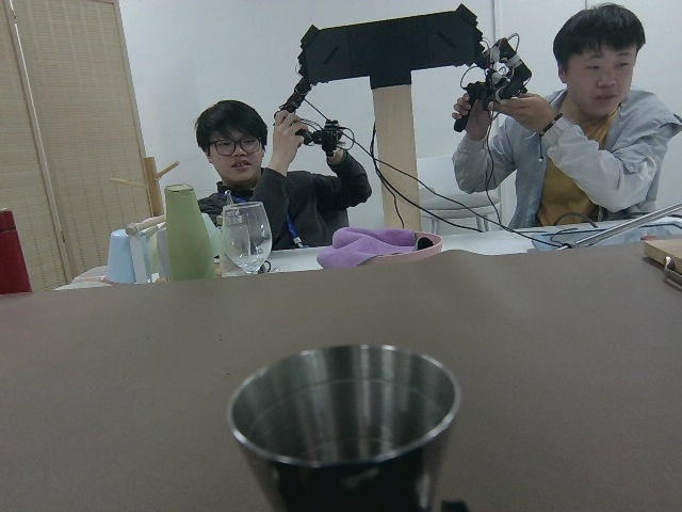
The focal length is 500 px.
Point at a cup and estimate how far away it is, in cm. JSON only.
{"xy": [339, 427], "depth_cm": 12.8}
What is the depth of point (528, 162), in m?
1.419
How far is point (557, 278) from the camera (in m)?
0.535
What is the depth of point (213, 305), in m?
0.574
